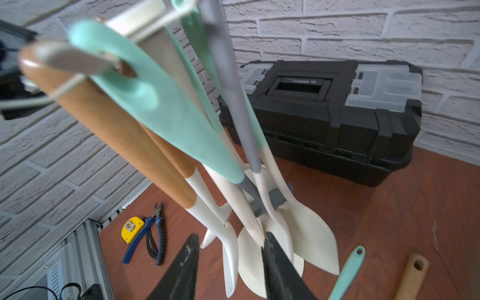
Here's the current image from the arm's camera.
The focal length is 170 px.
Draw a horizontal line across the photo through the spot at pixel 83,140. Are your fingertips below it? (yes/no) Yes
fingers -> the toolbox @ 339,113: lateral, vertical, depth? 18.9 centimeters to the right, 0.5 centimeters up, 23.3 centimeters forward
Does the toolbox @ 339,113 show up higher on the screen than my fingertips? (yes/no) Yes
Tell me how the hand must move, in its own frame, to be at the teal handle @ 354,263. 21.9 centimeters to the right, 22.1 centimeters down, 12.3 centimeters forward
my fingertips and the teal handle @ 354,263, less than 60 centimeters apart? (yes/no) Yes
